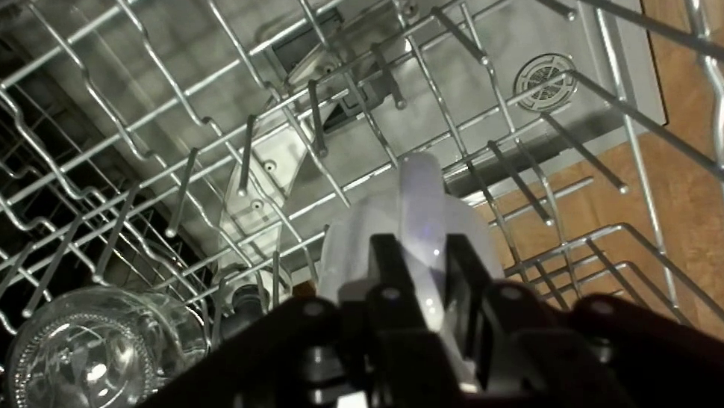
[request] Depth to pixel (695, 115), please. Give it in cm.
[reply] 102 cm
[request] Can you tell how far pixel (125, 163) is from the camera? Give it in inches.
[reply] 30 in
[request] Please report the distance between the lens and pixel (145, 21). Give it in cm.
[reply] 68 cm
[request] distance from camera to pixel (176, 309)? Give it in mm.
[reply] 281 mm
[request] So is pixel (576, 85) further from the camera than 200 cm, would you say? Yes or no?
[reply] no
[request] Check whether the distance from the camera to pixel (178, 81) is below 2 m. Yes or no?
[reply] yes
